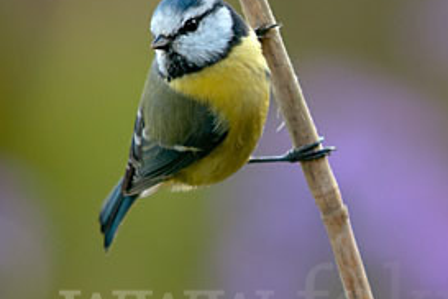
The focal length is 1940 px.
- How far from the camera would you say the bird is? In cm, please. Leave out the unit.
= 65.8
